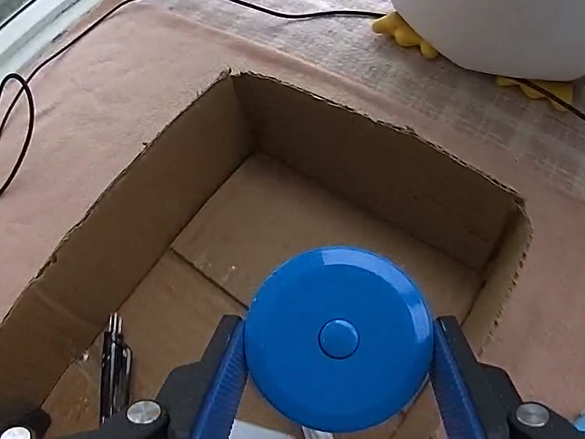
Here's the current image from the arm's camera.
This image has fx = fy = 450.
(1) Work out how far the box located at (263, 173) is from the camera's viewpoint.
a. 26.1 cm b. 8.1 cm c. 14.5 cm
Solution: a
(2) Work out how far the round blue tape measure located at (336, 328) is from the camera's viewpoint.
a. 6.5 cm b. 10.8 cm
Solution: b
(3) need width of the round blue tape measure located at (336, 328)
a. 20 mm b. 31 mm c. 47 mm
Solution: c
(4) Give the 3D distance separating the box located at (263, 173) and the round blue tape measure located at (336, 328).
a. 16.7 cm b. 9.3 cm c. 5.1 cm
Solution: a
